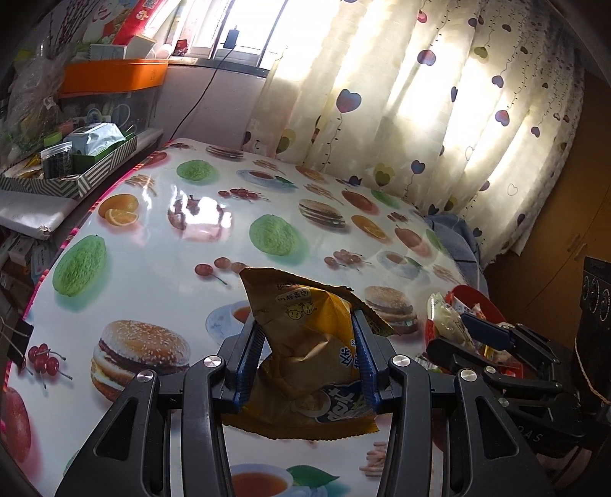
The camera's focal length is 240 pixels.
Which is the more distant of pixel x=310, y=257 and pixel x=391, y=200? Pixel x=391, y=200.
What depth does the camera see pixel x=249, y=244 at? About 0.288 meters.
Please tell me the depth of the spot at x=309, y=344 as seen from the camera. About 0.095 meters.
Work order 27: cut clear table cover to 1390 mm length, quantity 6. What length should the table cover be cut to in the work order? The table cover should be cut to 1390 mm.
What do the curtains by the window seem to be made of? They seem to be made of thin fabric.
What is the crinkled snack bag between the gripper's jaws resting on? The table with food pictures
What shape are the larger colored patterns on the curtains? Many of them are shaped like hearts.
